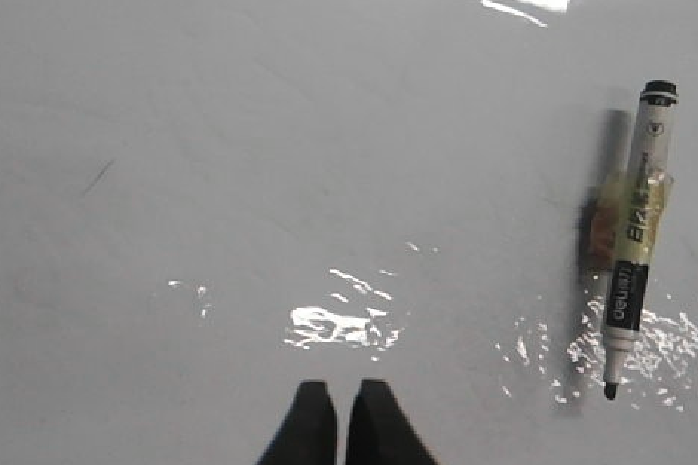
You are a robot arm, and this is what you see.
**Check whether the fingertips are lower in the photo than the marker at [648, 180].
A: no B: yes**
B

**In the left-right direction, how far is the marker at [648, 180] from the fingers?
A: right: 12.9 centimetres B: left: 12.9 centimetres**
A

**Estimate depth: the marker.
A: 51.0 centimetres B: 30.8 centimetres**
B

